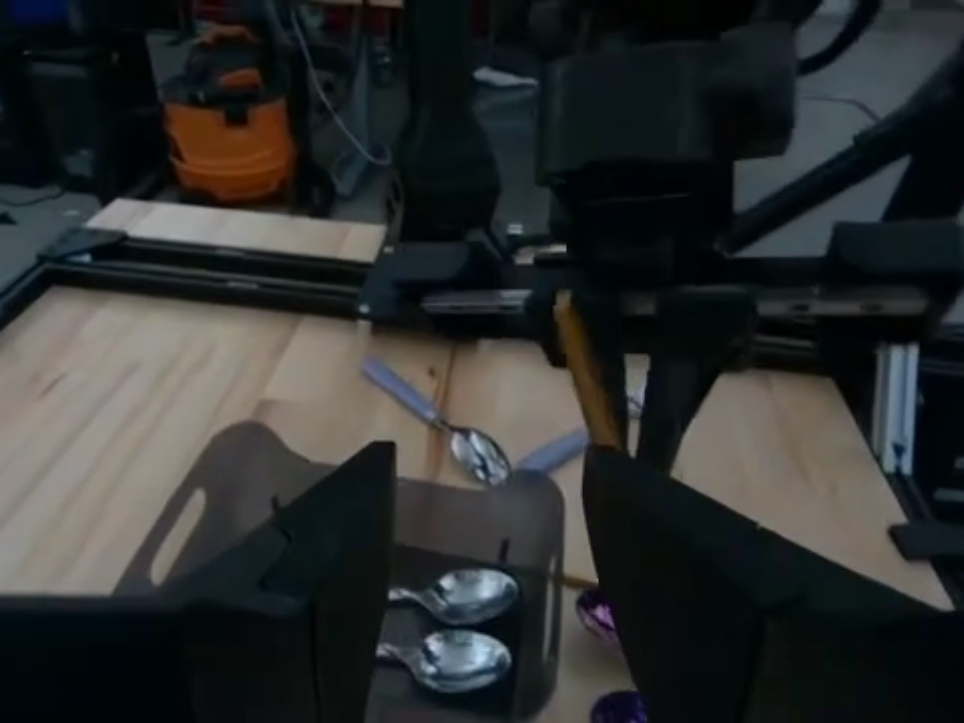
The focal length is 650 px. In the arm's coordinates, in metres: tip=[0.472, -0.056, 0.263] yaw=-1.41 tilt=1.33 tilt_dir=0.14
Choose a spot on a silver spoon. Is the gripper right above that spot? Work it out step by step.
Silver spoon: pixel (462, 659)
Where the gripper would land: below the picture
Error right in the picture ≈ 0.016 m
Error up in the picture ≈ 0.110 m
Picture right, in the arm's axes = (cos(yaw), sin(yaw)) = (cos(-1.41), sin(-1.41)) = (0.160, -0.987)
Picture up, in the arm's axes = (-sin(yaw), cos(yaw)) = (0.987, 0.160)
Move = error right · picture right + error up · picture up = 0.016 · (0.160, -0.987) + 0.110 · (0.987, 0.160) = (0.111, 0.002) m
Goal = tip + move = (0.472, -0.056) + (0.111, 0.002) = (0.583, -0.054) m
Length of the move = √(0.111² + 0.002²) = 0.111 m
Lined up (within 0.02 m)? 0.111 ≥ 0.02, so no
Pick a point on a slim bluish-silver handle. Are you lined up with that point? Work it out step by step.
Slim bluish-silver handle: pixel (382, 374)
Where the gripper would land: below the picture
Error right in the picture ≈ -0.043 m
Error up in the picture ≈ 0.353 m
Picture right, in the arm's axes = (cos(yaw), sin(yaw)) = (cos(-1.41), sin(-1.41)) = (0.160, -0.987)
Picture up, in the arm's axes = (-sin(yaw), cos(yaw)) = (0.987, 0.160)
Move = error right · picture right + error up · picture up = -0.043 · (0.160, -0.987) + 0.353 · (0.987, 0.160) = (0.342, 0.099) m
Goal = tip + move = (0.472, -0.056) + (0.342, 0.099) = (0.814, 0.043) m
Length of the move = √(0.342² + 0.099²) = 0.356 m
Lined up (within 0.02 m)? 0.356 ≥ 0.02, so no
